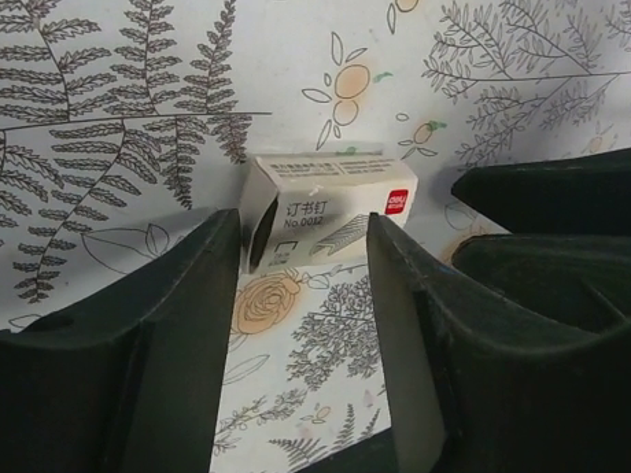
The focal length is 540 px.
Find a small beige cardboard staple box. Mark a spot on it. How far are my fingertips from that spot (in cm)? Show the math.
Where the fingertips would meet: pixel (302, 223), depth ≈ 14.9 cm
Small beige cardboard staple box: pixel (307, 207), depth ≈ 14.8 cm
Forward = object depth - fingertip depth = 14.8 - 14.9 = -0.1 cm
Right of the fingertips ≈ 0.1 cm
Down from the fingertips ≈ -0.4 cm
Distance = √(forward² + right² + down²) = √((-0.1)² + 0.1² + (-0.4)²) = 0.4 cm
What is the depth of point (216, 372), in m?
0.11
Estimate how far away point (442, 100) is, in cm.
18.9
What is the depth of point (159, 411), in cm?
6.9
